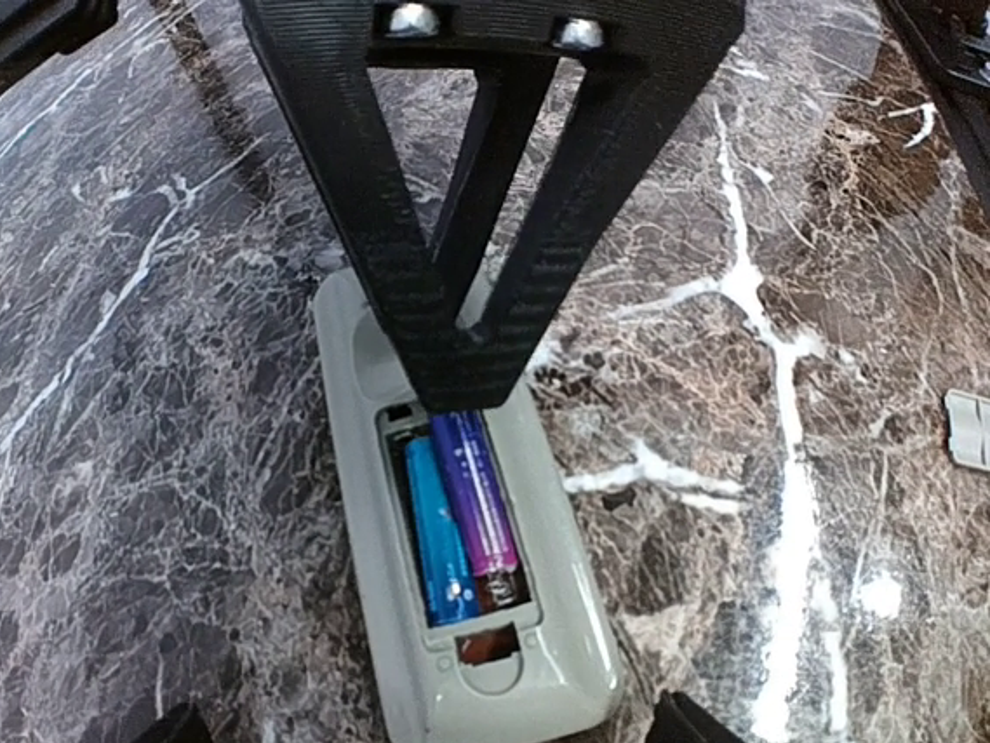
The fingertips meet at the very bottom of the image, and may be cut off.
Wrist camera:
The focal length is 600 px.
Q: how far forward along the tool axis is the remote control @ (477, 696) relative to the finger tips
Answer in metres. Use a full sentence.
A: The fingertips would draw level with the remote control @ (477, 696) after a forward move of 0.012 metres.
